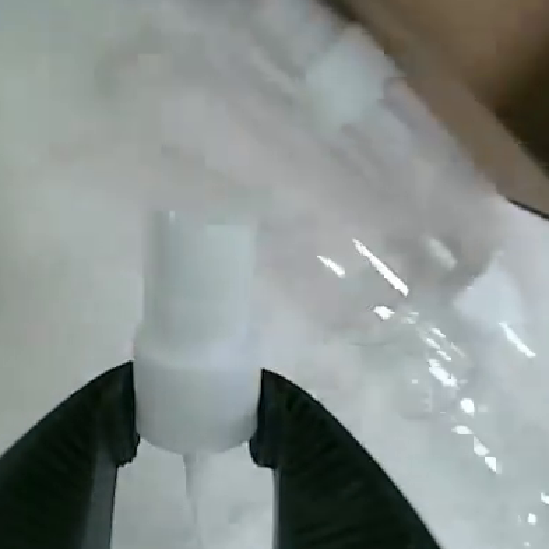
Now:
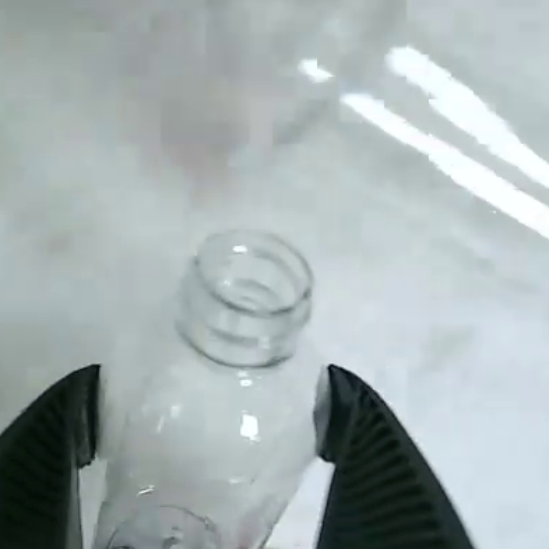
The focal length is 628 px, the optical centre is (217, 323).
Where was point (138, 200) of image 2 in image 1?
hidden
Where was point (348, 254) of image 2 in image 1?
hidden
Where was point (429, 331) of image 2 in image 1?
hidden
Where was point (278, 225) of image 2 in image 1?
hidden
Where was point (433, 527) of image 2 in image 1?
on the gripper
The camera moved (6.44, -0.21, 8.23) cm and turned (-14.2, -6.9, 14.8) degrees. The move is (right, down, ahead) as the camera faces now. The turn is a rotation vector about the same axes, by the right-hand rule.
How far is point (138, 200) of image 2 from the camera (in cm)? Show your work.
In image 1: hidden, so can't triangulate
Depth by eye ~ 14.3 cm
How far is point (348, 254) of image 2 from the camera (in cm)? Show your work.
In image 1: hidden, so can't triangulate
Depth by eye ~ 14.9 cm
